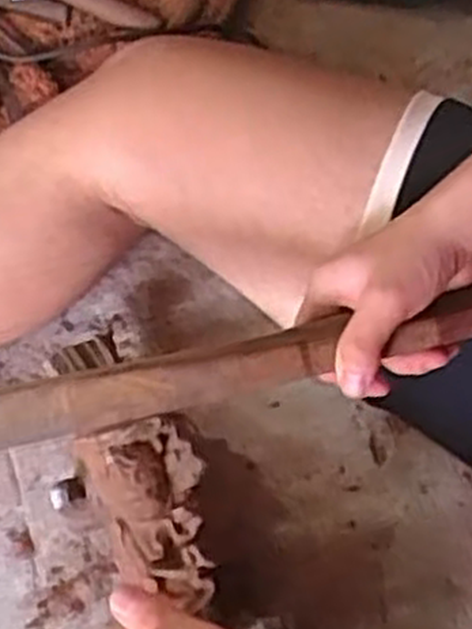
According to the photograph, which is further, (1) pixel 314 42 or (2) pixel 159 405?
(1) pixel 314 42

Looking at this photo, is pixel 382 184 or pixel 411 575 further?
pixel 411 575

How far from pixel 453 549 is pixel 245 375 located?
0.268m

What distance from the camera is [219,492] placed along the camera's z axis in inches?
27.45

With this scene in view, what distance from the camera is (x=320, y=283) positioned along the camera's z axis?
0.538 meters

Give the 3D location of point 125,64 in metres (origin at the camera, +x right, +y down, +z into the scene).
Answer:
(-0.078, -0.177, 0.655)

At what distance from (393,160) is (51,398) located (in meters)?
0.248

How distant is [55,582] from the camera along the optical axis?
701 mm

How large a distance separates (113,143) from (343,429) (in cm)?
27.3

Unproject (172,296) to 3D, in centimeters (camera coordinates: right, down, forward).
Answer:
(-5.2, -1.5, 76.3)

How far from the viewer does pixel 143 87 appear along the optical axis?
0.632 m

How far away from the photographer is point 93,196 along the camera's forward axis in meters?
0.649

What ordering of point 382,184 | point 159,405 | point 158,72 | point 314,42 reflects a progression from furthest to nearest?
point 314,42 > point 158,72 > point 382,184 > point 159,405

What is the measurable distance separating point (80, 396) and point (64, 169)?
0.662 feet

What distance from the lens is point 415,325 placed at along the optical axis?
0.512 meters

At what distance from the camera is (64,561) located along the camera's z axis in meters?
0.705

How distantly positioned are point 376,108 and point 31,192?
9.39 inches

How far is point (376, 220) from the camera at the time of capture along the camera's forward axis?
1.848 ft

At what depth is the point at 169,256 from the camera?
0.771 m

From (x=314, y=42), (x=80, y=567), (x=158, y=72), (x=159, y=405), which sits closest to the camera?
(x=159, y=405)

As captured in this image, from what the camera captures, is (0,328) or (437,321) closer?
(437,321)

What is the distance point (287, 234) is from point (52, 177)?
17.0cm

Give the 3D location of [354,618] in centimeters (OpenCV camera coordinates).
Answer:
(8.1, 20.8, 67.1)
